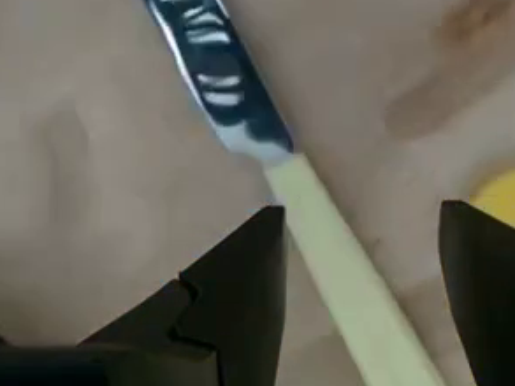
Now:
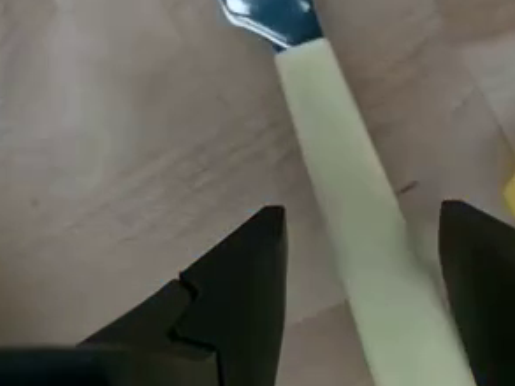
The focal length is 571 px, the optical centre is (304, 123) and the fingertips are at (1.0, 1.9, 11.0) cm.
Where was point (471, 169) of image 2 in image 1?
[421, 227]
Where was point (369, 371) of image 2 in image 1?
[363, 380]
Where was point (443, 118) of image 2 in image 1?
[397, 195]
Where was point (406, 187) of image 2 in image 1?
[373, 242]
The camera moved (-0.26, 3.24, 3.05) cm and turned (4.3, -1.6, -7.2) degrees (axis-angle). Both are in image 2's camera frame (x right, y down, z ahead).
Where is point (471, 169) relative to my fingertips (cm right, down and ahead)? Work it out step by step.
In image 1: (421, 227)
Lens distortion: small
Corrected for the turn = (421, 227) rotated by (-4.3, 1.6, 7.2) degrees = (423, 288)
Shift in y = 288 − 169 = 119 px
Pixels from centre = 288 − 123 = 165 px
Depth = (focal length × move down − pixels from centre × move ahead) / shift = (571 × 3.24 − 165 × 3.05) / 119 = (1850.04 − 503.25) / 119 = 1346.79 / 119 = 11.3 cm
Right of the camera = (x − centre x) × depth / focal length = (471 − 304) × 11.3 / 571 = 3.3 cm
Down from the camera = (y − centre y) × depth / focal length = (169 − 123) × 11.3 / 571 = 0.9 cm
From the fingertips = (right, down, depth) − fingertips = (3.3, 0.9, 11.3) − (1.0, 1.9, 11.0) = (2.3, -1.0, 0.3) cm
Between the fingers? maybe
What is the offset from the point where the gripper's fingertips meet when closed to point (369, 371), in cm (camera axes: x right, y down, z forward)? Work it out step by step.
In image 1: (363, 380)
Lens distortion: small
Corrected for the turn = (363, 380) rotated by (-4.3, 1.6, 7.2) degrees = (345, 441)
Shift in y = 441 − 371 = 70 px
Pixels from centre = 441 − 123 = 318 px
Depth = (focal length × move down − pixels from centre × move ahead) / shift = (571 × 3.24 − 318 × 3.05) / 70 = (1850.04 − 969.9) / 70 = 880.14 / 70 = 12.6 cm
Right of the camera = (x − centre x) × depth / focal length = (369 − 304) × 12.6 / 571 = 1.4 cm
Down from the camera = (y − centre y) × depth / focal length = (371 − 123) × 12.6 / 571 = 5.5 cm
From the fingertips = (right, down, depth) − fingertips = (1.4, 5.5, 12.6) − (1.0, 1.9, 11.0) = (0.4, 3.6, 1.6) cm
Between the fingers? no
